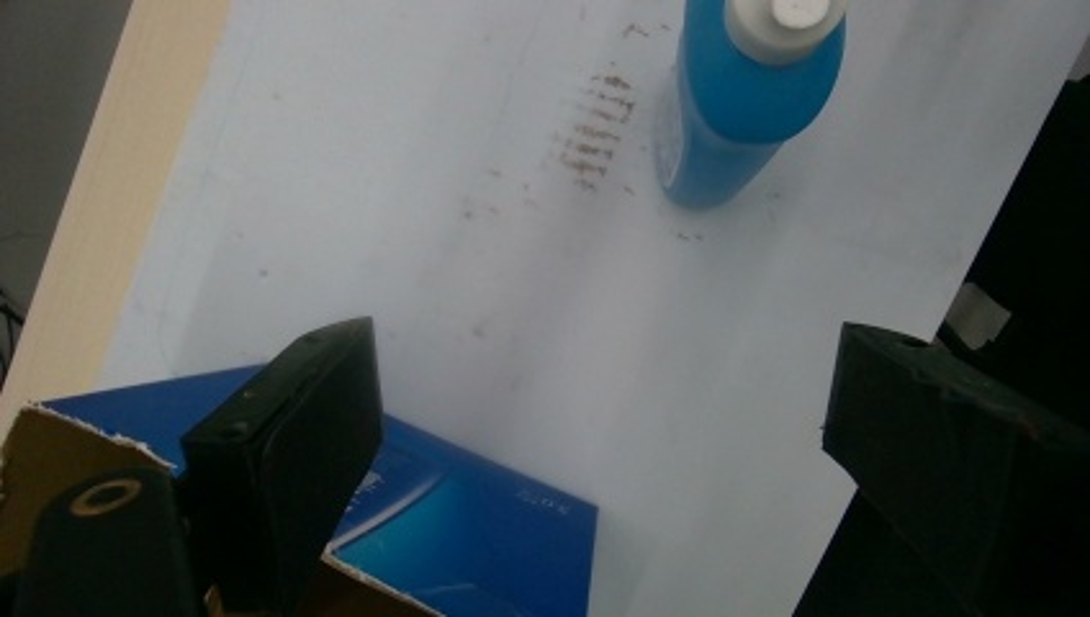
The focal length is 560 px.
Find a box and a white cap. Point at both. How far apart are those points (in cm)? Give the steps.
Box: pixel (464, 541), depth ≈ 26.3 cm
White cap: pixel (777, 29), depth ≈ 15.3 cm
Gap across the image ≈ 21.3 cm
Depth gap = 26.3 - 15.3 = 11.0 cm
Distance = √(gap across the image² + depth gap²) = √(21.3² + 11.0²) = 24.0 cm
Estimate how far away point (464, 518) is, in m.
0.284
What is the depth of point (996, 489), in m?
0.065
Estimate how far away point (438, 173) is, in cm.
36.5
